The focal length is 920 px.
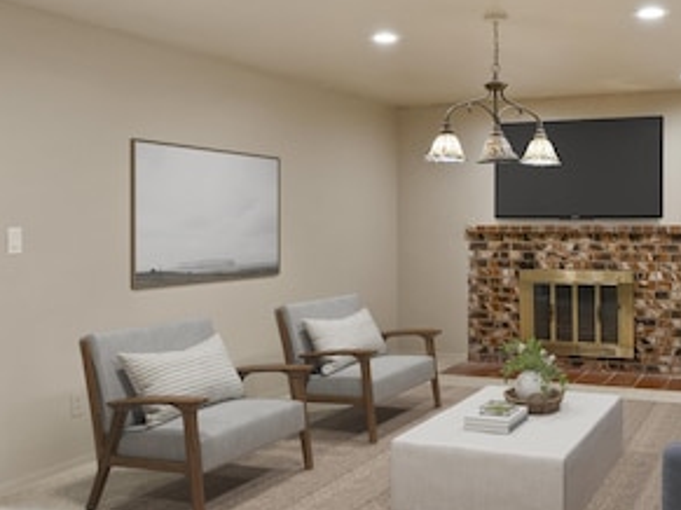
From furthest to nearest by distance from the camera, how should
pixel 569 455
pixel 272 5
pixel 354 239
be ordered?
1. pixel 354 239
2. pixel 272 5
3. pixel 569 455

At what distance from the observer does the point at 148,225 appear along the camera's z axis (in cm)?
547

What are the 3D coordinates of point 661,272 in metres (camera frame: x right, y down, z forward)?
(2.69, 0.15, 7.54)

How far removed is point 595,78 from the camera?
678 centimetres

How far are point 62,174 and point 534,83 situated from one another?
12.3 ft

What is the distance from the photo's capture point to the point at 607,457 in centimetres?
458

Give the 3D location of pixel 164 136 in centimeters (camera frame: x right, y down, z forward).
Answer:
(-104, -71, 560)

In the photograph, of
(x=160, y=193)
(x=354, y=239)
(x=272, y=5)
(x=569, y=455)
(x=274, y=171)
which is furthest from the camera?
(x=354, y=239)

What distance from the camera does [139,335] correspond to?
4513 mm

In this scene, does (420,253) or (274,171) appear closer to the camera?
(274,171)

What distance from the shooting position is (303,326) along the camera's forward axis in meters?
5.70

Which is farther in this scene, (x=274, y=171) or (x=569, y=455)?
(x=274, y=171)

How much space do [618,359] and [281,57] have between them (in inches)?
154

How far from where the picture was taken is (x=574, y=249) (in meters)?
7.88

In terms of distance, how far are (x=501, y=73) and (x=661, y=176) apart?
6.17 feet

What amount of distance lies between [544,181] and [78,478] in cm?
475

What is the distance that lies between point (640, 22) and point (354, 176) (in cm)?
338

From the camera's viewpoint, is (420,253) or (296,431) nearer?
(296,431)

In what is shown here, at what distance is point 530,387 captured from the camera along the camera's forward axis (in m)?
4.63

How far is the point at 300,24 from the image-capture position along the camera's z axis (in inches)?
199

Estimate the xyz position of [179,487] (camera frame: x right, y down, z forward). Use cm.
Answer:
(-77, 112, 454)

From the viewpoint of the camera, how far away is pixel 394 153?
8.56 metres

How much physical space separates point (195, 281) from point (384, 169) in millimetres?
2990
